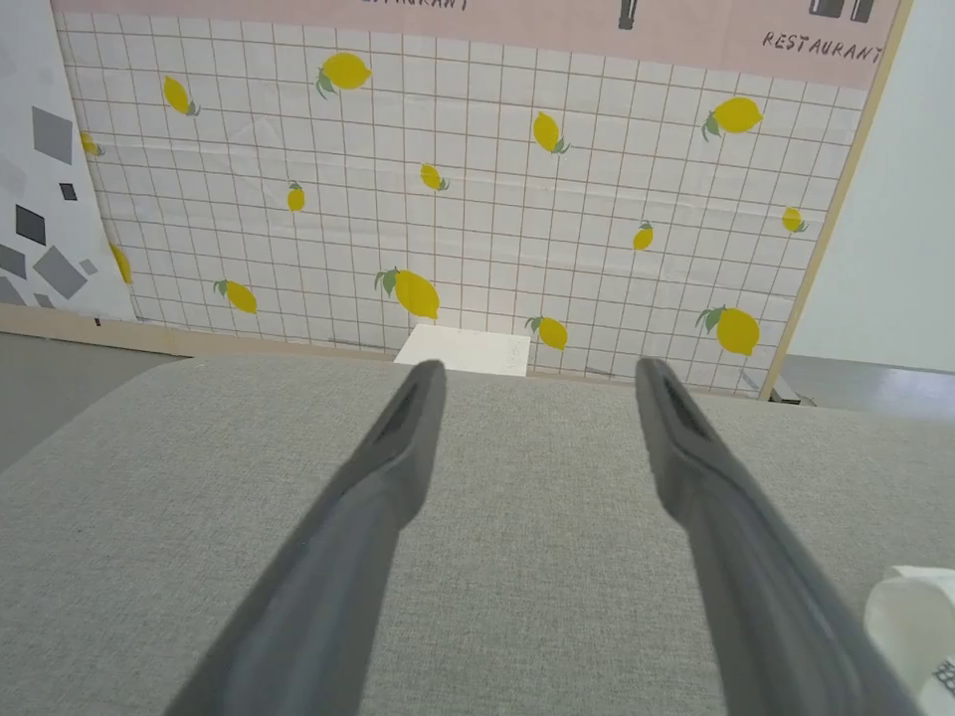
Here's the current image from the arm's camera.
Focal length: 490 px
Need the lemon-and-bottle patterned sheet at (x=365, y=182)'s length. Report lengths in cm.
124.7 centimetres
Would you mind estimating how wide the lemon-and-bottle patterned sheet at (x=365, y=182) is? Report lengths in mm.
462 millimetres
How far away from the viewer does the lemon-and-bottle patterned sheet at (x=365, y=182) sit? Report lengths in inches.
32.1 inches
